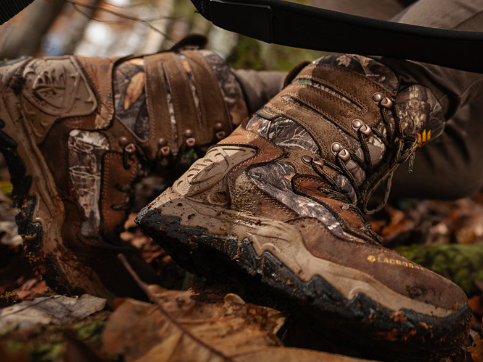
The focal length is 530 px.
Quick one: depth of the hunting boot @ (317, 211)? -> 47.2 centimetres, roughly.
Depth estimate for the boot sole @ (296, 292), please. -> I'd estimate 42.7 centimetres.
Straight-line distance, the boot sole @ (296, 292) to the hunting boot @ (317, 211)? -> Somewhere around 7.4 centimetres.
